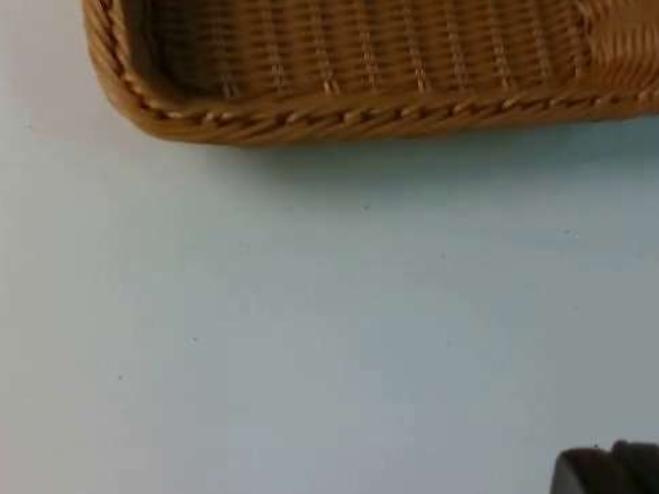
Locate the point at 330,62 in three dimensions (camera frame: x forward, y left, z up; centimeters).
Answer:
(41.4, 0.0, 9.0)

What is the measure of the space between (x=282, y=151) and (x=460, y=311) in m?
0.120

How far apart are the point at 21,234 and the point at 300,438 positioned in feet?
0.500

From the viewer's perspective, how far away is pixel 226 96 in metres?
0.391

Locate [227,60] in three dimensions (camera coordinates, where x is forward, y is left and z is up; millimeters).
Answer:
(396, 48, 87)

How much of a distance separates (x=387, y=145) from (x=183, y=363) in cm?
14.9

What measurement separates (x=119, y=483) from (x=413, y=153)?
212mm

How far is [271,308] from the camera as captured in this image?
0.388m

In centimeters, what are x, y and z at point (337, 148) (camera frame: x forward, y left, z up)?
(41.3, -0.4, 4.8)

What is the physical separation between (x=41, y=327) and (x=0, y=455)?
53mm

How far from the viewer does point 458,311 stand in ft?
1.387

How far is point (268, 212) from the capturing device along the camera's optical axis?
1.295ft

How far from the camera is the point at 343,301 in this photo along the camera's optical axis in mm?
401

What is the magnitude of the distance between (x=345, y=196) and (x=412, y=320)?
69 millimetres

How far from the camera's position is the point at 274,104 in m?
0.343

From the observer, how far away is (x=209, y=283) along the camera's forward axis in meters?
0.379

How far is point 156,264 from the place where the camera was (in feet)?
1.220

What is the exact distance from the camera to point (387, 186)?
0.420 metres
